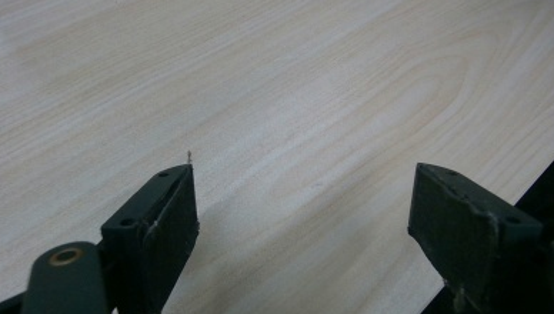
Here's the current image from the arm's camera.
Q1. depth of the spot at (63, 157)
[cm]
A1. It's roughly 12.0cm from the lens.

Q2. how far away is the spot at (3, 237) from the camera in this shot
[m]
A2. Close to 0.106m.

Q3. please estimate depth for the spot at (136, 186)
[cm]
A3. Somewhere near 11.7cm.

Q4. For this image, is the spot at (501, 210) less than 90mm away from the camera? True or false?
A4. True.

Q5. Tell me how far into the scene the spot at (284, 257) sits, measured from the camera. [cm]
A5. It's 11.1cm away.

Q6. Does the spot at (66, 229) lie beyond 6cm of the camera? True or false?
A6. True.

